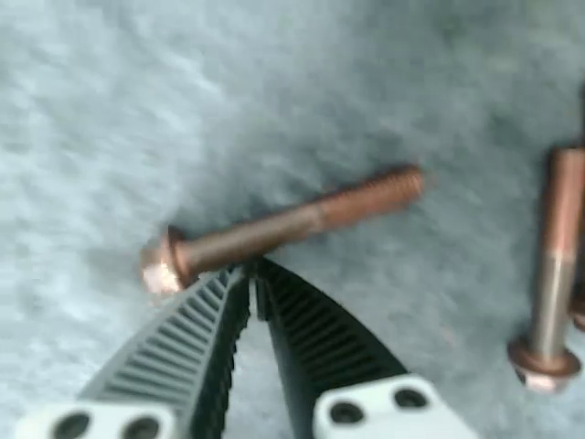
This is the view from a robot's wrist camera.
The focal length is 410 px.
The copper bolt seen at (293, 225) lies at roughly 4.5 in from the camera.
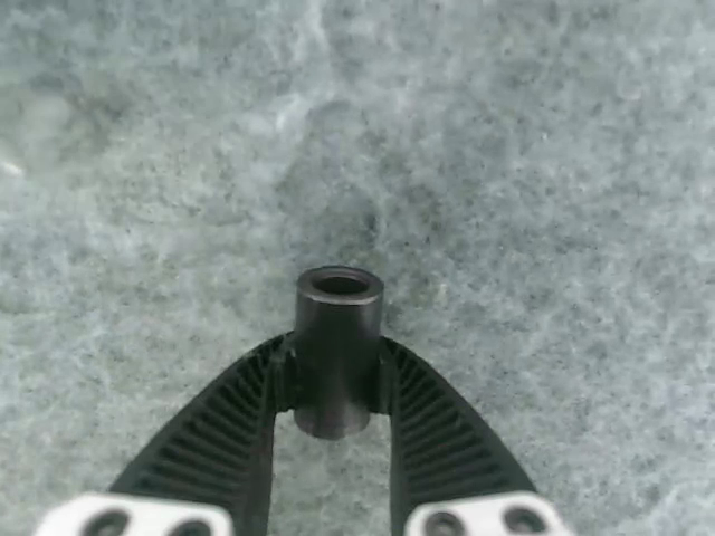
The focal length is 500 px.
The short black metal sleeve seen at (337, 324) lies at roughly 4.1 in from the camera.
